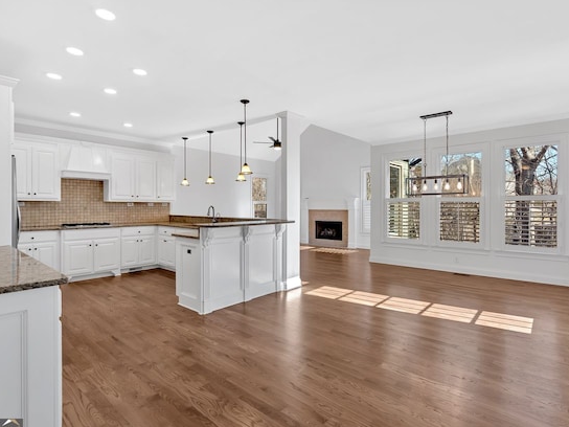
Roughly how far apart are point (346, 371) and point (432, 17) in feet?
9.17

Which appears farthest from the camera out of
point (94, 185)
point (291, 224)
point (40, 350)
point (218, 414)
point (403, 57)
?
point (94, 185)

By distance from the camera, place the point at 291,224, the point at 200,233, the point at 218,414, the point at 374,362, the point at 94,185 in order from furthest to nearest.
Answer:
1. the point at 94,185
2. the point at 291,224
3. the point at 200,233
4. the point at 374,362
5. the point at 218,414

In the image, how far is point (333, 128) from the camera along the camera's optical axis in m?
6.26

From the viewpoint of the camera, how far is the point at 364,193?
10012mm

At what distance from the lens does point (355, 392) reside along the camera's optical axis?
7.54ft

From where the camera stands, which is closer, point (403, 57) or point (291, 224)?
point (403, 57)

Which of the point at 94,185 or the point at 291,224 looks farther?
the point at 94,185

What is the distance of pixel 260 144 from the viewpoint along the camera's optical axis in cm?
955

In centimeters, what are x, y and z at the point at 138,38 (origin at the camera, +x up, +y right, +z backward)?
(151, -126, -300)

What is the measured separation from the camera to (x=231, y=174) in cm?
945

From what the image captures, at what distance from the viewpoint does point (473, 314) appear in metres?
3.94

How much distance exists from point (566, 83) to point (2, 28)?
18.7 ft

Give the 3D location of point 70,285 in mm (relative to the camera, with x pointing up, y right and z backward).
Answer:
(-1156, -3437, -5573)

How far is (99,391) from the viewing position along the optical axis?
2.36 metres

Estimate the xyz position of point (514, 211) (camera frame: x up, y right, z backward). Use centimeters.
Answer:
(2, 392, -575)

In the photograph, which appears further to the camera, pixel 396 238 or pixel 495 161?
pixel 396 238

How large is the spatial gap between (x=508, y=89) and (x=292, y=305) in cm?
378

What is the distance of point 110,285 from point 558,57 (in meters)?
6.46

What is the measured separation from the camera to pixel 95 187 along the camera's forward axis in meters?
6.63

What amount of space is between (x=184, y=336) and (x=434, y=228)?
17.3 ft

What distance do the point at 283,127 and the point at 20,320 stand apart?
13.9 feet

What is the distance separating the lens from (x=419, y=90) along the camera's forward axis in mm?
4227
